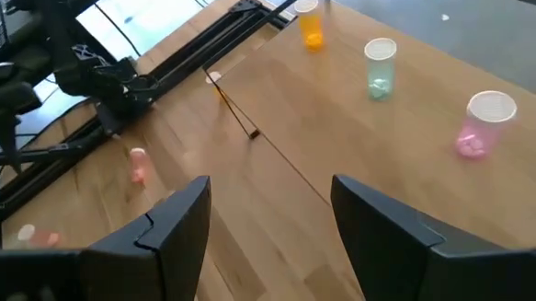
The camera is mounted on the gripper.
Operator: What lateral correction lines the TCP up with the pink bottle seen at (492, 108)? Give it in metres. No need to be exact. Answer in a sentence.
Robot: The lateral move that lines the hand up with the pink bottle seen at (492, 108) is 0.16 metres right.
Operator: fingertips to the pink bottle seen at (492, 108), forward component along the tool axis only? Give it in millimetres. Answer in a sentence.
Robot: For the fingertips to be even with the pink bottle seen at (492, 108), the arm must advance 101 millimetres.
